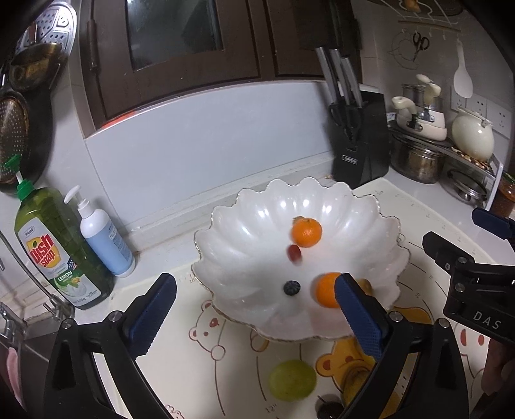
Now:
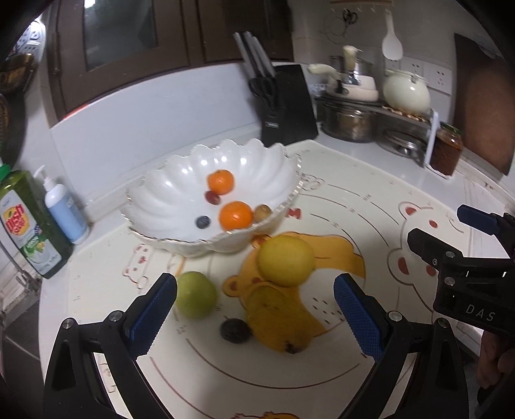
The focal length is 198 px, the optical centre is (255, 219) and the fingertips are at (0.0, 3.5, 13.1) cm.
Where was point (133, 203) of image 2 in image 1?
[203, 254]
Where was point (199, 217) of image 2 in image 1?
[288, 282]
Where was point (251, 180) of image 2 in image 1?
[335, 233]
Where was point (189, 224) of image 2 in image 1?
[274, 289]
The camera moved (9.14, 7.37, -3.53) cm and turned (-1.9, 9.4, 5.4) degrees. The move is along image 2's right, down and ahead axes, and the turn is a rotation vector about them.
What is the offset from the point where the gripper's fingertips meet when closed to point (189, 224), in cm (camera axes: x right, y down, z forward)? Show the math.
Match in image 1: (274, 289)
Lens distortion: small
Corrected for the turn = (274, 289) rotated by (1.9, -9.4, -5.4) degrees = (248, 281)
Shift in x = 248 - 189 = 59 px
Pixels from centre = 248 - 255 = -7 px
Depth = (focal length * move right - pixels from centre * move ahead) / shift = (198 * 9.14 - (-7) * (-3.53)) / 59 = (1809.72 - 24.71) / 59 = 1785.01 / 59 = 30.3 cm
Right of the camera ~ -10.5 cm
Down from the camera ~ 0.8 cm
From the fingertips = (right, down, depth) - fingertips = (-10.5, 0.8, 30.3) - (0.0, 3.5, 13.1) = (-10.5, -2.7, 17.2) cm
Would the fingertips close on that exact spot? no
